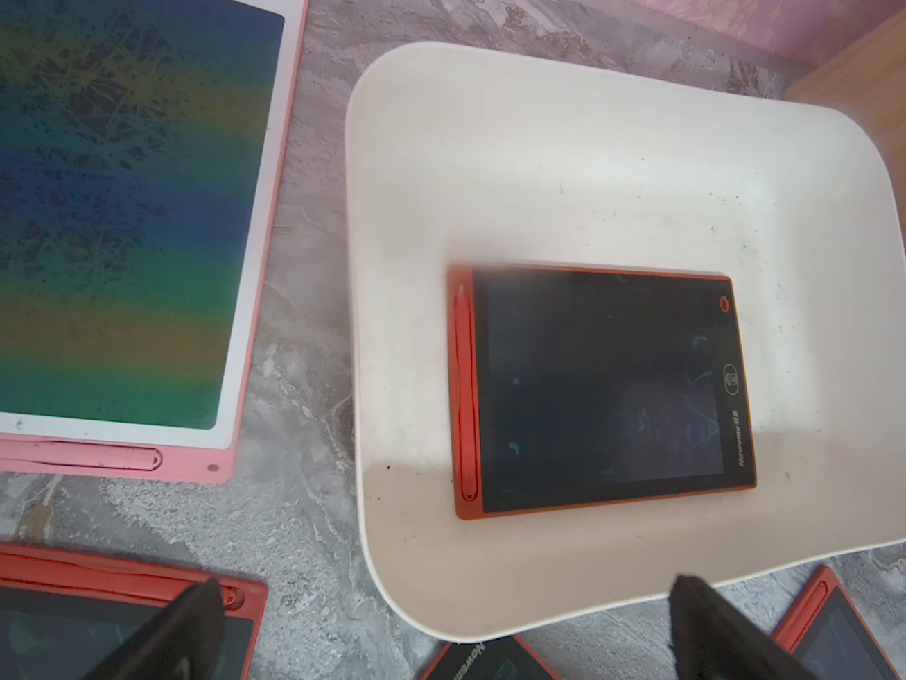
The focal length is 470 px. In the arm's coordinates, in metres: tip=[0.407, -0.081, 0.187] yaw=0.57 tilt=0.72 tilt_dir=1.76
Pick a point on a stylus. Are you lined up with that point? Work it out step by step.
Stylus: pixel (464, 391)
Going straight down, the gripper lands at: (349, 496)
Error right in the picture ≈ 0.063 m
Error up in the picture ≈ 0.054 m
Picture right, in the arm's axes = (cos(yaw), sin(yaw)) = (cos(0.57), sin(0.57)) = (0.842, 0.540)
Picture up, in the arm's axes = (-sin(yaw), cos(yaw)) = (-0.540, 0.842)
Move = error right × picture right + error up × picture up = 0.063 × (0.842, 0.540) + 0.054 × (-0.540, 0.842) = (0.024, 0.079) m
Goal = tip + move = (0.407, -0.081) + (0.024, 0.079) = (0.431, -0.002) m
Length of the move = √(0.024² + 0.079²) = 0.083 m
Lined up (within 0.02 m)? 0.083 ≥ 0.02, so no
